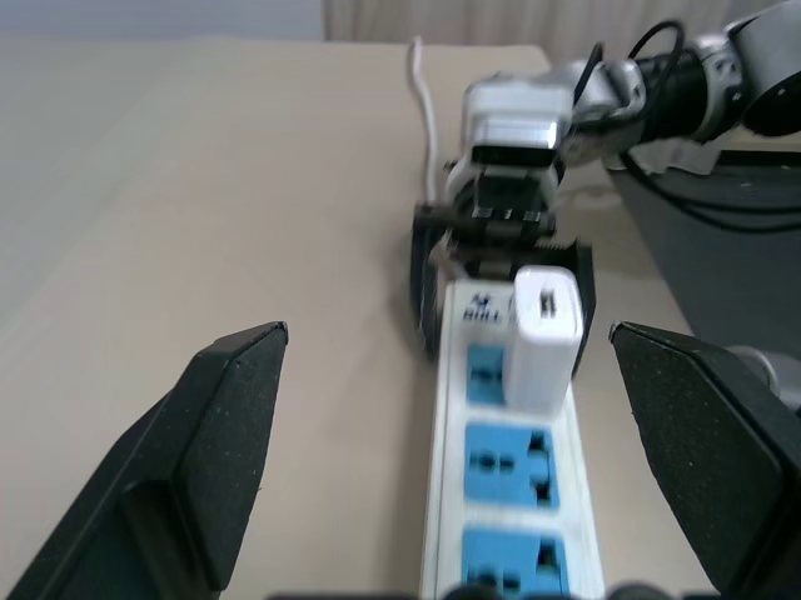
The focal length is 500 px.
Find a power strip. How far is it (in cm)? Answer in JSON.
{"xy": [510, 524], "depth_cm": 16.6}
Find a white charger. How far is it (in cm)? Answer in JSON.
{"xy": [546, 321], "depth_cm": 17.4}
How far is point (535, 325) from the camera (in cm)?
17.3
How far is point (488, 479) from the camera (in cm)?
17.7
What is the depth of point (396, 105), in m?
0.50
